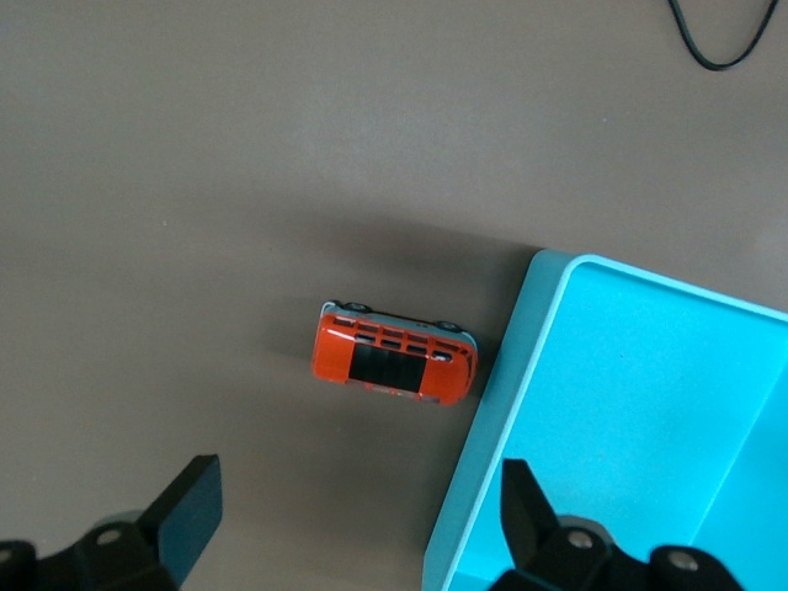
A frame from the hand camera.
Q1. What's the distance from the claw tips to the blue box at column 638, row 384 in m? Roughly is fine. Tell me briefly.
A1. 0.30 m.

